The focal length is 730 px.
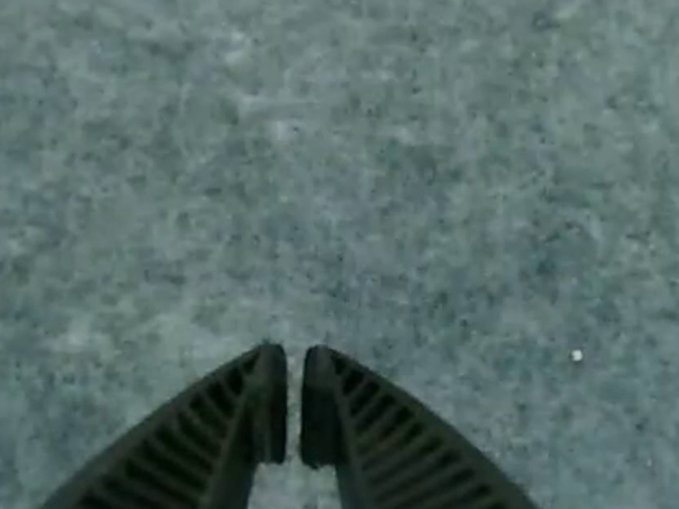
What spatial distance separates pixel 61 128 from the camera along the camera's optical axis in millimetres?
135

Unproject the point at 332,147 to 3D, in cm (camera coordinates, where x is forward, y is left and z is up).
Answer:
(13.8, 0.1, 2.0)

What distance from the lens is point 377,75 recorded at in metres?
0.140

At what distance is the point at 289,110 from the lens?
0.138m

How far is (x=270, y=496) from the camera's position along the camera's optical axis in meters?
0.133

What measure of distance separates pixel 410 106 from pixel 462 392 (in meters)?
0.055

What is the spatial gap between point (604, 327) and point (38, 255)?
105 mm

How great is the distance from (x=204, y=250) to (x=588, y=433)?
0.078 m

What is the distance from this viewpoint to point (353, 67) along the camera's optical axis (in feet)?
0.459

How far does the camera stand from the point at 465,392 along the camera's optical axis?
136mm

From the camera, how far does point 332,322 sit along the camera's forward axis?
136mm

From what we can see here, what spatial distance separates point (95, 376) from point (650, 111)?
0.381ft

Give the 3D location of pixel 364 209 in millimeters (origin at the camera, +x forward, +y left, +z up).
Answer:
(138, -5, 8)

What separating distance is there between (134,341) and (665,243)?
0.101 m

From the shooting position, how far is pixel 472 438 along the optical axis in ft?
0.446

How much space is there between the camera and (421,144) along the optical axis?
0.458 feet

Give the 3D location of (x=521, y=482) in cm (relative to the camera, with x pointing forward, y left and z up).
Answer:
(13.6, -3.3, -4.1)

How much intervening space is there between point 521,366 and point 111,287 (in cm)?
7.6
